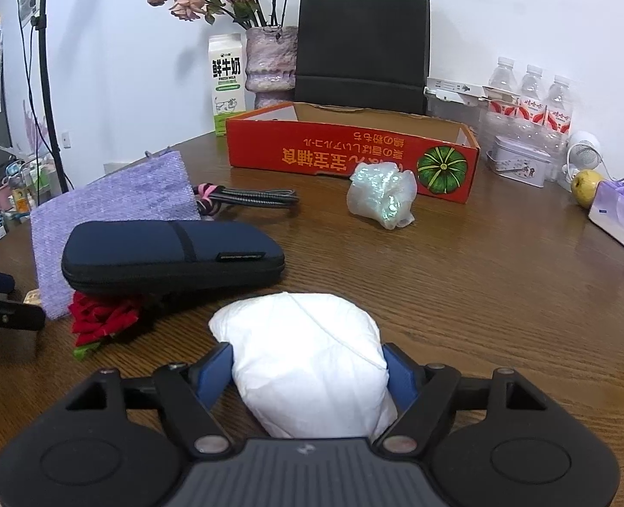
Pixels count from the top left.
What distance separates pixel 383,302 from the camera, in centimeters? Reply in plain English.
In this image, the depth of pixel 383,302 is roughly 20.2 centimeters.

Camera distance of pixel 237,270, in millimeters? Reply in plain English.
From where the picture was taken, pixel 237,270 is about 185 millimeters away.

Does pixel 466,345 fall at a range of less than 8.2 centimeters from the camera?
no

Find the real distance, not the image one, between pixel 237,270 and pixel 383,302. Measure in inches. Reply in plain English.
A straight line from pixel 237,270 to pixel 383,302 would be 3.7 inches long.

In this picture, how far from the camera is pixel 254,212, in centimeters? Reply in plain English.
Pixel 254,212 appears at a camera distance of 30.9 centimeters.

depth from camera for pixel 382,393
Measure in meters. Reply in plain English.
Relative to the camera, pixel 382,393 sits at a depth of 0.113 meters.

